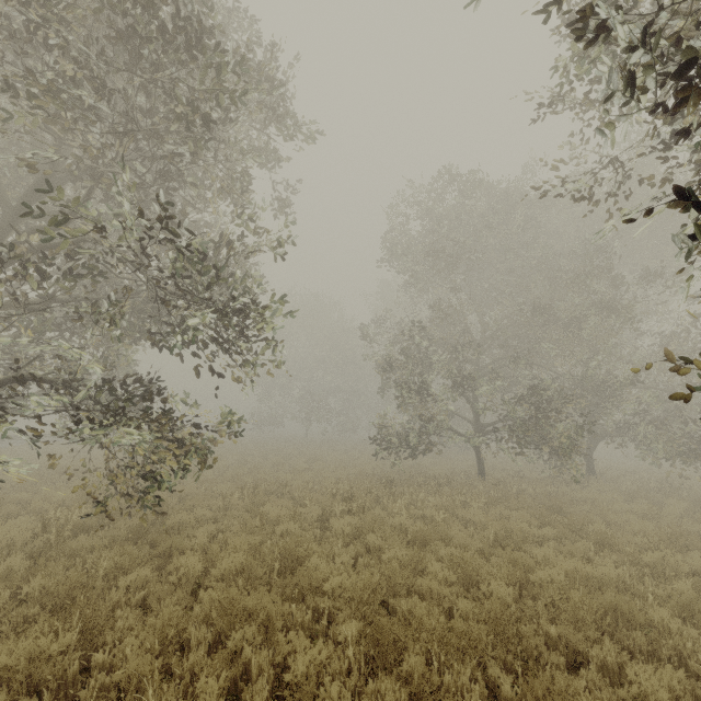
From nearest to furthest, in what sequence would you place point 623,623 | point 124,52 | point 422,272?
point 623,623
point 124,52
point 422,272

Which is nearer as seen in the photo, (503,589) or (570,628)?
(570,628)

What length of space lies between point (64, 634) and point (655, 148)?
29.1ft

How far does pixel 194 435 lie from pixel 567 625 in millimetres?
7253

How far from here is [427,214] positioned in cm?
1672

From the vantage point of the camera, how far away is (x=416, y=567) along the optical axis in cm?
674

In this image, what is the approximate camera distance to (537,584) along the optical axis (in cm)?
606

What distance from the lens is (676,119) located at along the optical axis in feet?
12.2

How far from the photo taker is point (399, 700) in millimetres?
3471

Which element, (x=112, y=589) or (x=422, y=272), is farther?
(x=422, y=272)

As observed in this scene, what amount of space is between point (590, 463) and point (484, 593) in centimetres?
1489

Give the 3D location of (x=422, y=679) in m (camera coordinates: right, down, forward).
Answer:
(0.76, 3.50, 3.73)

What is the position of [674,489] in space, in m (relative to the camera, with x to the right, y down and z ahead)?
(13.81, 5.91, 14.95)

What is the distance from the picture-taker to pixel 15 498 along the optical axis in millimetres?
9750

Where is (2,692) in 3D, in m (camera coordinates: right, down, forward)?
(-3.33, 3.28, 3.36)

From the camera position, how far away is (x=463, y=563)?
6340 millimetres

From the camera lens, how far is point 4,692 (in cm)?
343

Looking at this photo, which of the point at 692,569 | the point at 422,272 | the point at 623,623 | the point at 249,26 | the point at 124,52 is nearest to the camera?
the point at 623,623

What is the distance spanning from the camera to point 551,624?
16.8 feet

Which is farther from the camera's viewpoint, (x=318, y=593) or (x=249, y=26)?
(x=249, y=26)

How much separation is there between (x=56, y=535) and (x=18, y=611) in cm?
256

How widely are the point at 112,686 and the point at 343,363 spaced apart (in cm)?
3256

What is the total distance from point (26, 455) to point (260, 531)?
1982 cm
